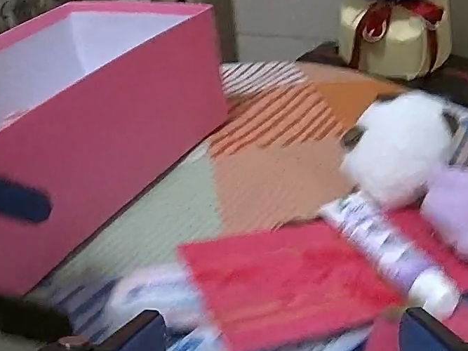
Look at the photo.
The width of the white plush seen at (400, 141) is 0.082 m.
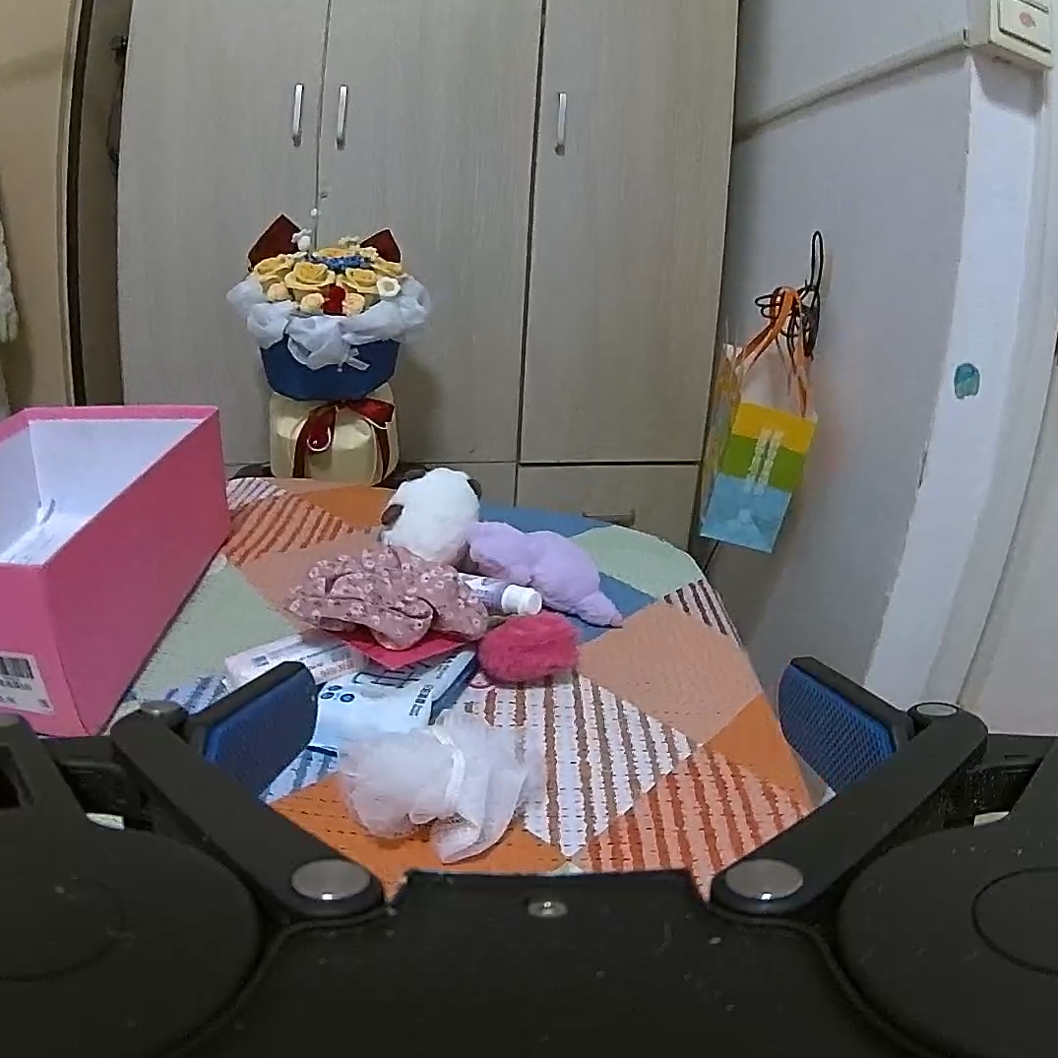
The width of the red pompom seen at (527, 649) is 0.038 m.
